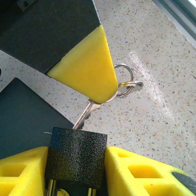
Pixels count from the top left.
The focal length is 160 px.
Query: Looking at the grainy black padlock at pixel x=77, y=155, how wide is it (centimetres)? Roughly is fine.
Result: Roughly 3 cm
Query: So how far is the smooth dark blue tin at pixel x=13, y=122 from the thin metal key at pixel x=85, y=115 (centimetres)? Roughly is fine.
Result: Roughly 5 cm
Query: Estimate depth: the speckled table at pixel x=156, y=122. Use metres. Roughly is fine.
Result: Roughly 0.21 m
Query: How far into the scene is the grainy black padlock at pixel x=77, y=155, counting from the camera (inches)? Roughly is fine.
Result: Roughly 3 in
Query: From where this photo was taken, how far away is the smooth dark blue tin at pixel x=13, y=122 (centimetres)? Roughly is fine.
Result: Roughly 11 cm
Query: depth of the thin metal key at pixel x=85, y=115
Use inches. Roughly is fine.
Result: Roughly 4 in
